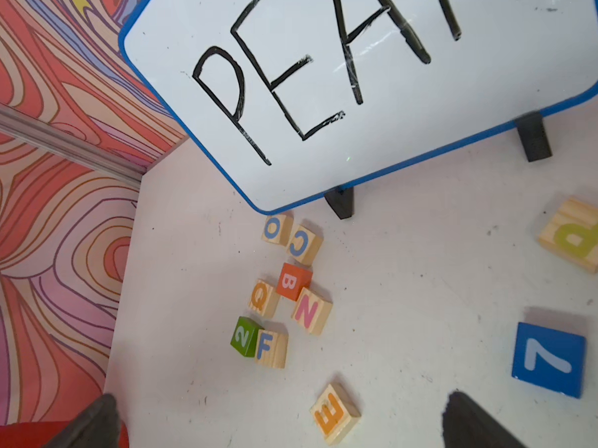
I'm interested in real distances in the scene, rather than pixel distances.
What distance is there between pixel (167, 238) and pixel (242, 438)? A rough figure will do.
About 336 millimetres, straight-line.
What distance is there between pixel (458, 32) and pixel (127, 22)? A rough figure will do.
About 250 millimetres, straight-line.
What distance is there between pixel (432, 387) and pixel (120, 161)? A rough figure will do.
About 745 millimetres, straight-line.
